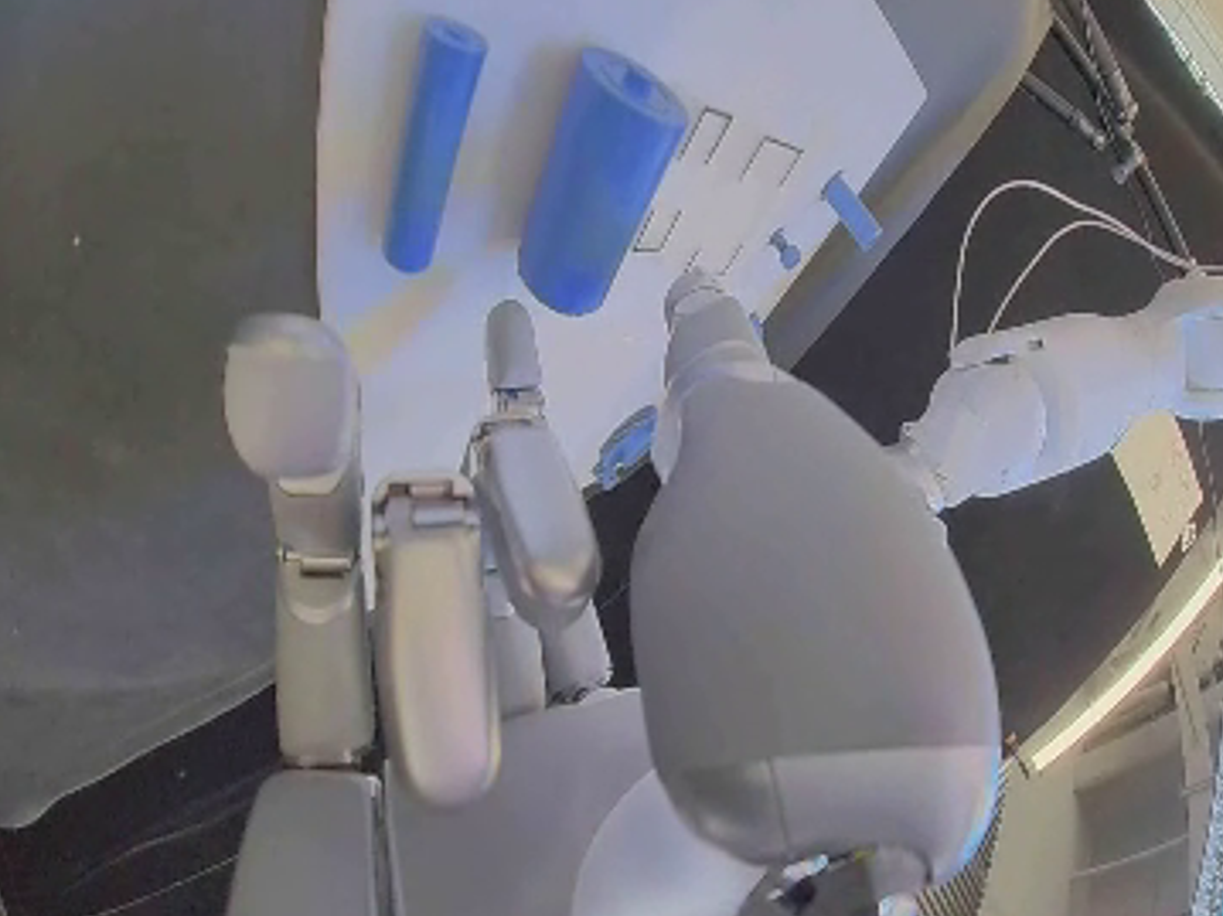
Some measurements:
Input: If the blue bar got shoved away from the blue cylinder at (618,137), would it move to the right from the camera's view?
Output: yes
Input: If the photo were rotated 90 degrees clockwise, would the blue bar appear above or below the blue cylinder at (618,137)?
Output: below
